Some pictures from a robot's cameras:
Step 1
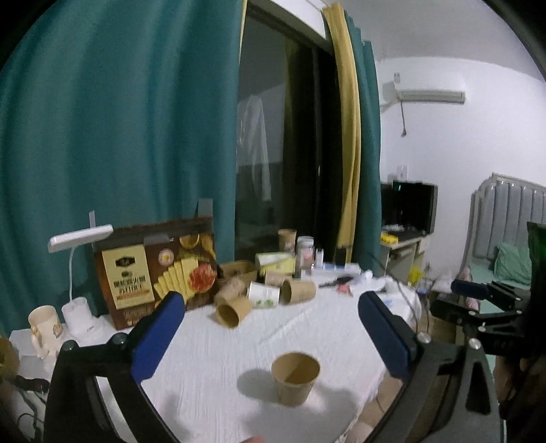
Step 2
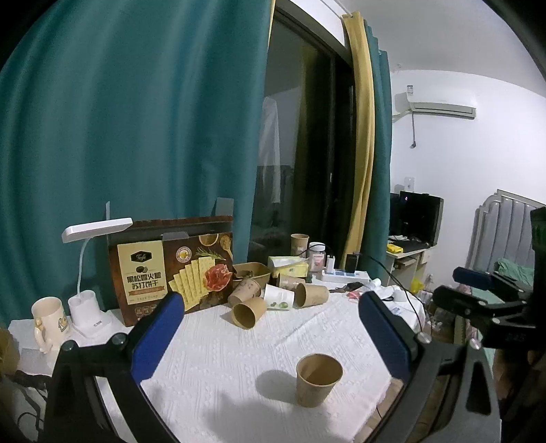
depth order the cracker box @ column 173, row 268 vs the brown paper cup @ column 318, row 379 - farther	the cracker box
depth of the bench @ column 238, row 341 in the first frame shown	17 inches
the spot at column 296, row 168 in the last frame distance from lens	58 inches
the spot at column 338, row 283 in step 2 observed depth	29 inches
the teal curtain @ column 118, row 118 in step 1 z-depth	16 inches
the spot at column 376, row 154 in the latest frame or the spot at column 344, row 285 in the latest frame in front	the spot at column 344, row 285 in the latest frame
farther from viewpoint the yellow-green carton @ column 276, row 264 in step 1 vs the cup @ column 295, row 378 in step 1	the yellow-green carton
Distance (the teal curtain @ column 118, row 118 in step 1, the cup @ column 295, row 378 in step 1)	29 inches
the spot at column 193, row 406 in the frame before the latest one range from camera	9 inches
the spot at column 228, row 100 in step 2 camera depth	22 inches
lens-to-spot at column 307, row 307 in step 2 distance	23 inches
